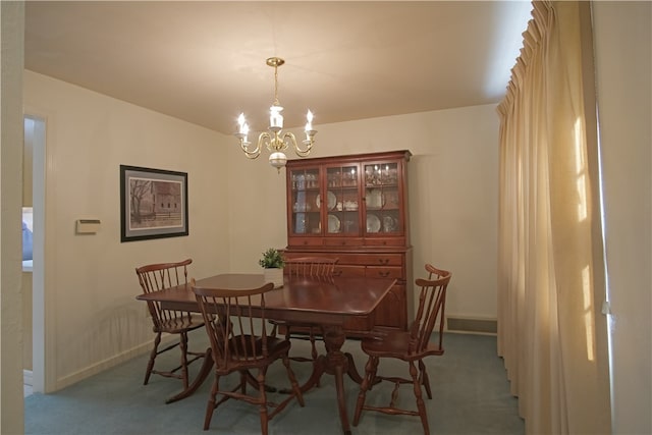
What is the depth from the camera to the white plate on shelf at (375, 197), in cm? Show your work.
Edges: (374, 188), (374, 209)
Physical size across the view ≈ 22.5 cm
Size in pixels = 209 - 188 = 21 px
Focal length ≈ 350 px
Depth = focal length * physical size / size in pixels = 350 * 22.5 / 21 = 375.0 cm
